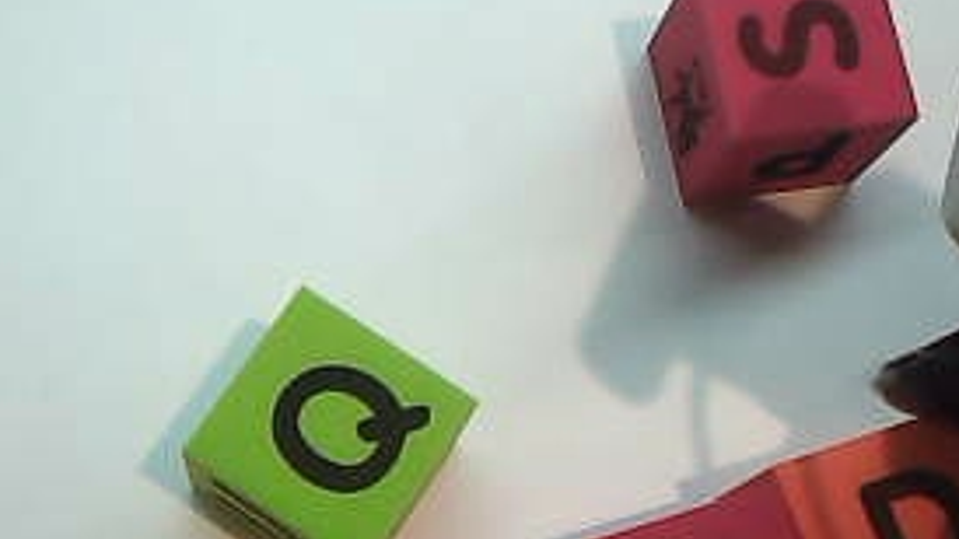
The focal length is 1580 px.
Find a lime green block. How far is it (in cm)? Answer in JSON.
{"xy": [327, 435], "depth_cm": 37.1}
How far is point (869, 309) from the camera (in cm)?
44.3
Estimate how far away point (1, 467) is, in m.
0.412
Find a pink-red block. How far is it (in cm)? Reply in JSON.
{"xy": [778, 78], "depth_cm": 40.8}
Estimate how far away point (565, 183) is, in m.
0.448
